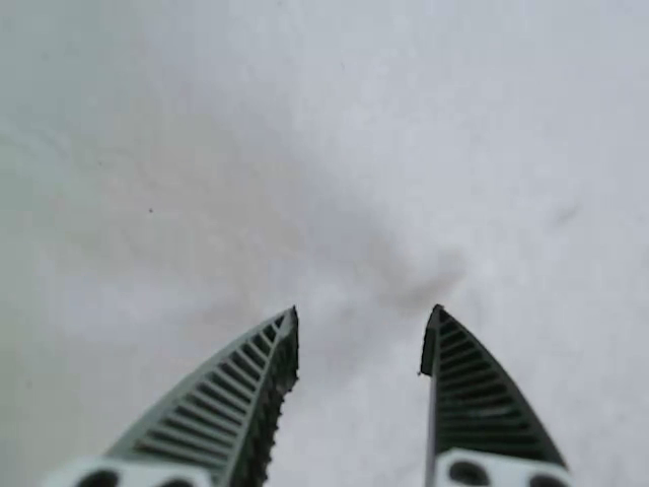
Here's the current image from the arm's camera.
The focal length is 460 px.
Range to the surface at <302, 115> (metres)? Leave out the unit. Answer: 0.126
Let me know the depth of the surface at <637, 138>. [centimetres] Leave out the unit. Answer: 12.9
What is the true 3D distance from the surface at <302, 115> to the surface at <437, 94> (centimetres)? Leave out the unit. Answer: 3.7
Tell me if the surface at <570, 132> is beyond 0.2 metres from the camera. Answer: no
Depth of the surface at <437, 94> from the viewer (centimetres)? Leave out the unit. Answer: 12.6
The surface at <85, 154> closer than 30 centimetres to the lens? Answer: yes
